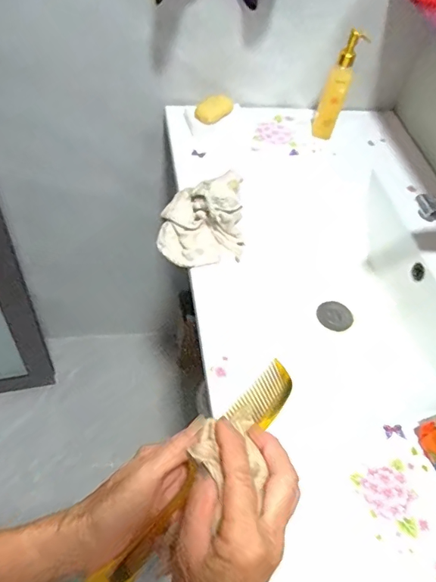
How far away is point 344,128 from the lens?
85.0 centimetres

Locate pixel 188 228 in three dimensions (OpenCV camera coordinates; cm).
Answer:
(-4.1, -8.8, 64.6)

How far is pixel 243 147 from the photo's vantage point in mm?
798

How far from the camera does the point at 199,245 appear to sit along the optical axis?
63.5 cm

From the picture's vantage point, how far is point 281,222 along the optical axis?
0.817 meters

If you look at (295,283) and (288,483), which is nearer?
(288,483)

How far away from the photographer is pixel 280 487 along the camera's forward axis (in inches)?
11.83

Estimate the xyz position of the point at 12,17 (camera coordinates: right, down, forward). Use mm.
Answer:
(-355, -472, 792)

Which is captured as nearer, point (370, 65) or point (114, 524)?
point (114, 524)

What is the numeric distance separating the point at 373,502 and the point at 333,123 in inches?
24.79

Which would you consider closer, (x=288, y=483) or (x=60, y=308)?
(x=288, y=483)

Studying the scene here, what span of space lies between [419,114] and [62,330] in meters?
1.082

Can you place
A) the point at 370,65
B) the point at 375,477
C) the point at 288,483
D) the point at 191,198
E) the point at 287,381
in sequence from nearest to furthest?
1. the point at 288,483
2. the point at 287,381
3. the point at 375,477
4. the point at 191,198
5. the point at 370,65

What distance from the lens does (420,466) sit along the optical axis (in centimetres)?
48.8

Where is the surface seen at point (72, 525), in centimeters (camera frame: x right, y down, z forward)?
(-9.5, 15.2, 29.8)

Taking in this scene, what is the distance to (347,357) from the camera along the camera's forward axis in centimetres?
68.7

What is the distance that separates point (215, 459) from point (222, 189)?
17.14 inches

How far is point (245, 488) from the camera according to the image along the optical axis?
0.289m

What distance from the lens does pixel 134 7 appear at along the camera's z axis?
0.858 m

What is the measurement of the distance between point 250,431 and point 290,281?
0.473 metres

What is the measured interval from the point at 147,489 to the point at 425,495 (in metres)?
0.313

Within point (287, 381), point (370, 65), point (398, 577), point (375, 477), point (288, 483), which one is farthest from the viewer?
point (370, 65)

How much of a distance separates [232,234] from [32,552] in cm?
44.8
